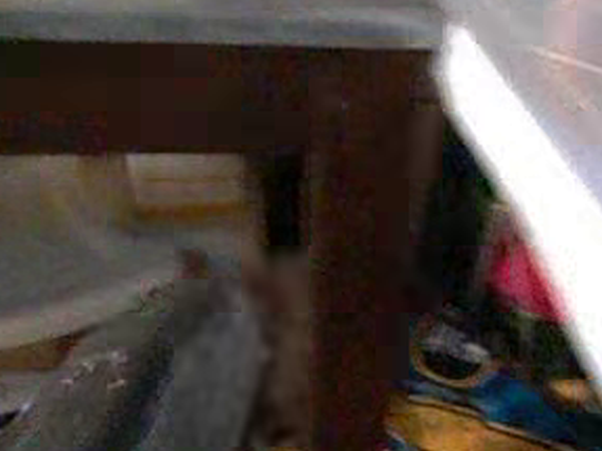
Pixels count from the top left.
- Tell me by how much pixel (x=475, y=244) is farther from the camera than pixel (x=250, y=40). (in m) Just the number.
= 0.598
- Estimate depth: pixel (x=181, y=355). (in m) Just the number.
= 0.079
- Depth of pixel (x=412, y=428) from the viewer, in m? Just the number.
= 0.863
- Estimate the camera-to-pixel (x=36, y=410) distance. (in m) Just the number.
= 0.073
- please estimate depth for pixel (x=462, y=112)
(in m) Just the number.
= 0.433
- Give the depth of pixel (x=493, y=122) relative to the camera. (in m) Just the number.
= 0.393
